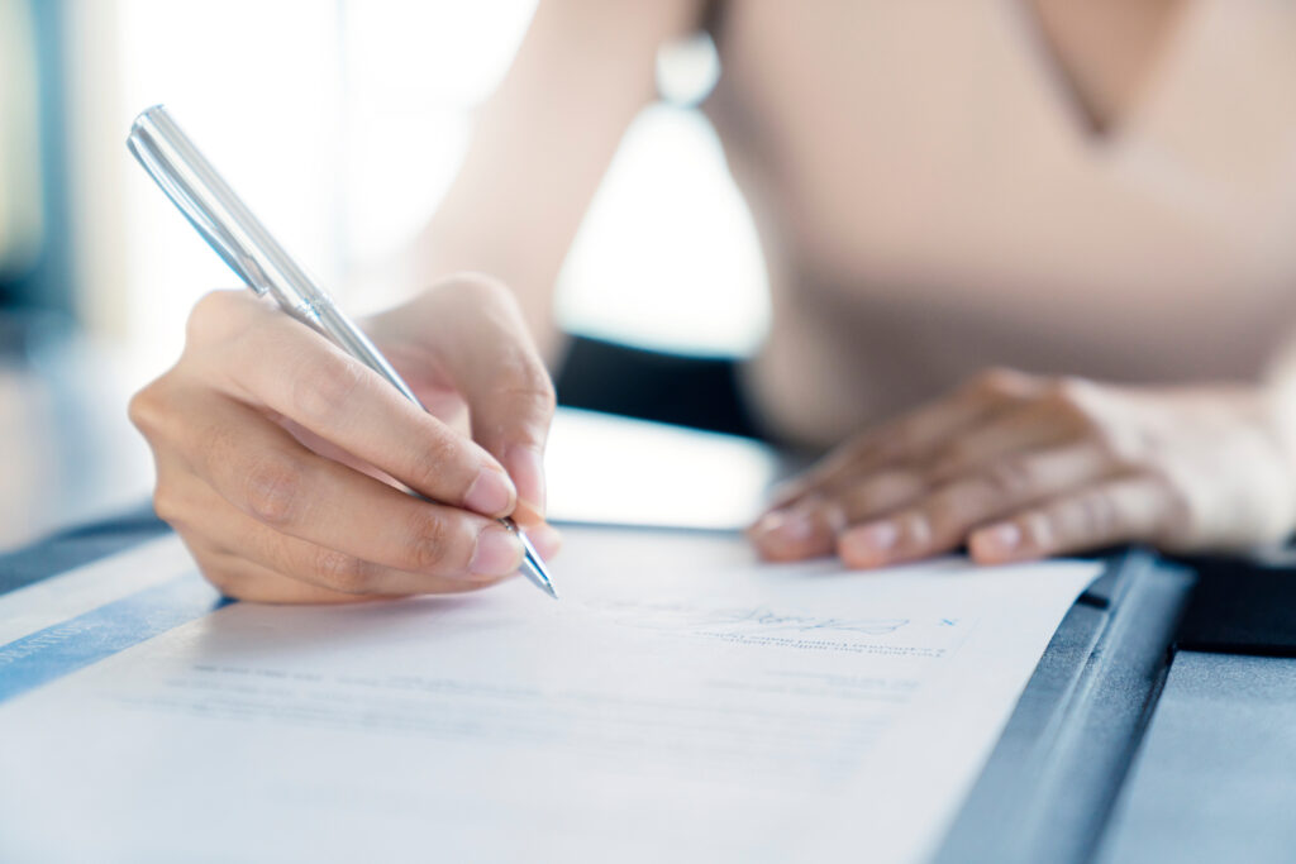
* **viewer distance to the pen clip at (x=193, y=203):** 34.7 centimetres.
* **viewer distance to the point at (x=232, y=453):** 35.2 centimetres.
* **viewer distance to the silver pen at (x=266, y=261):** 35.1 centimetres.
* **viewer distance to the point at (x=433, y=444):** 34.3 centimetres.
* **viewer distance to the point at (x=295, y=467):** 34.8 centimetres.
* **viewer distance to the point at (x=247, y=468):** 34.9 centimetres.
